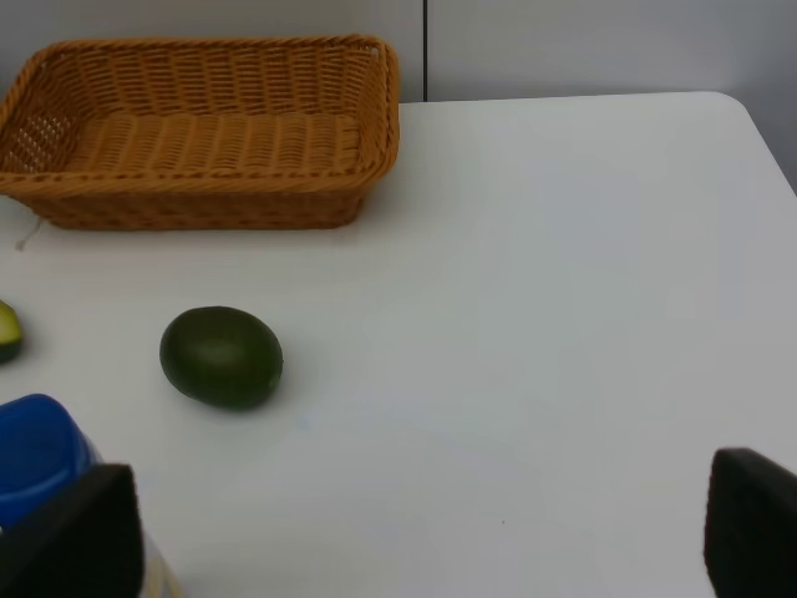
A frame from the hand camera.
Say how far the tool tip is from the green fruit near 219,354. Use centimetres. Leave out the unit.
32.4
